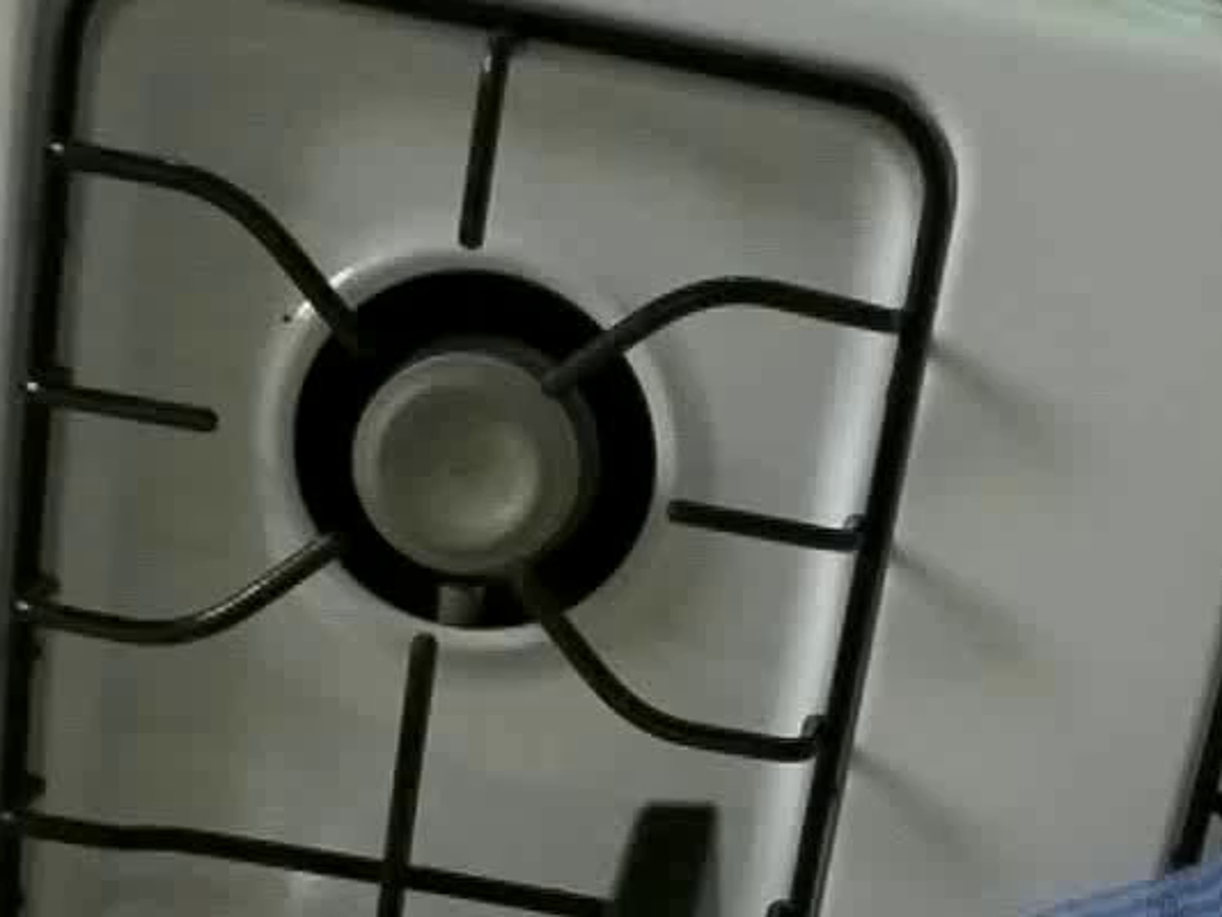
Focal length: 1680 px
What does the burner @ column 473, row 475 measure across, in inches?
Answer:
4.0 in, roughly.
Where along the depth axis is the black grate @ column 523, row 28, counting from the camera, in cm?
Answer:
About 43.2 cm.
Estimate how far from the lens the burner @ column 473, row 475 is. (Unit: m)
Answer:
About 0.460 m.
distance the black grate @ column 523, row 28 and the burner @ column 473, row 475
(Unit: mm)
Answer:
Roughly 116 mm.
